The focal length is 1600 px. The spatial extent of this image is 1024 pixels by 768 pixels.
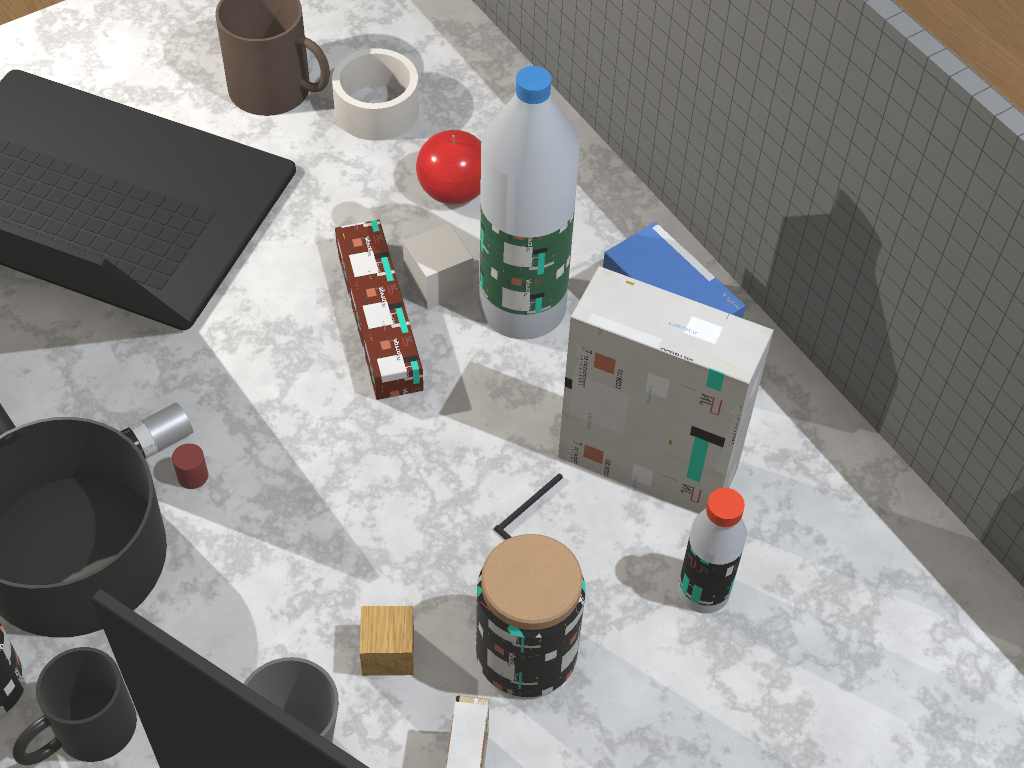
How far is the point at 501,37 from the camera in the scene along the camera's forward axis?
72.28 inches

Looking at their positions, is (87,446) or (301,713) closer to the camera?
(301,713)

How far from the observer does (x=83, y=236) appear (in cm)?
163.2

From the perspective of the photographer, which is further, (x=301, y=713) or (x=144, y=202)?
(x=144, y=202)

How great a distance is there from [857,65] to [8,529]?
0.84 metres

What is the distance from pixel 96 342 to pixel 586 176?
1.773 feet

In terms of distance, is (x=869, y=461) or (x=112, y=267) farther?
(x=869, y=461)

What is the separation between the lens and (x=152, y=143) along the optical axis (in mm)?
1710

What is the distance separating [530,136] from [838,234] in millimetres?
295

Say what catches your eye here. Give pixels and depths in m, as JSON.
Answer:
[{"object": "mug", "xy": [80, 698], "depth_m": 1.350}]

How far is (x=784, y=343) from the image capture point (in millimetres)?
1591

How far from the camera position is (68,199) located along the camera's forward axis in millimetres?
1660

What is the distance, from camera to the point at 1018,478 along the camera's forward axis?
4.494ft

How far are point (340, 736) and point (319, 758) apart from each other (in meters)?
0.45

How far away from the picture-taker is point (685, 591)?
140.4 cm

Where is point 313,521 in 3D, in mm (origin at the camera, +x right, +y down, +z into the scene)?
(-181, 126, 1460)

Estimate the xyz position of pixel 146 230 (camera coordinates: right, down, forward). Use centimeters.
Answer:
(-37.5, -15.7, 163.9)

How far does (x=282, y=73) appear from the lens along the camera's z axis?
1712 millimetres
